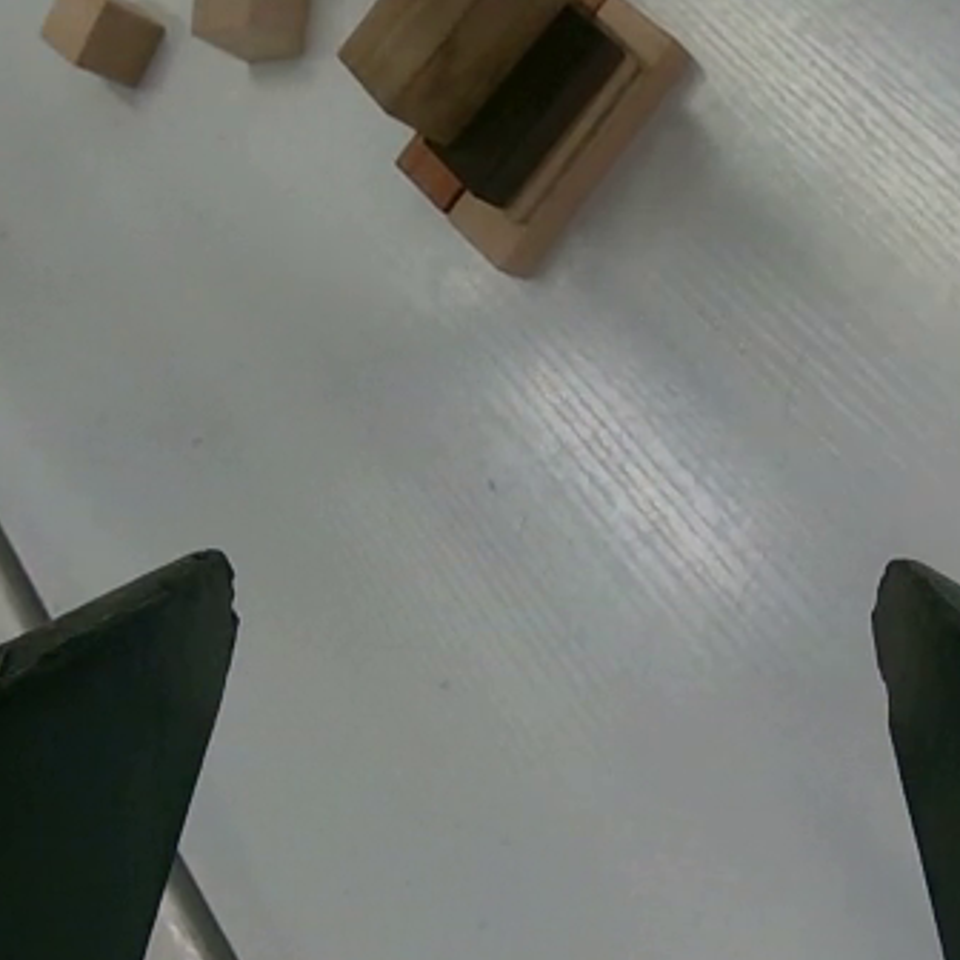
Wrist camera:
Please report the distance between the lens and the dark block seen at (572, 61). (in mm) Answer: 319 mm
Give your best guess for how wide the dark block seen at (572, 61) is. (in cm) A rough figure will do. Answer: 2 cm
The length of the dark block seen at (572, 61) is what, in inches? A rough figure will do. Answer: 2 in
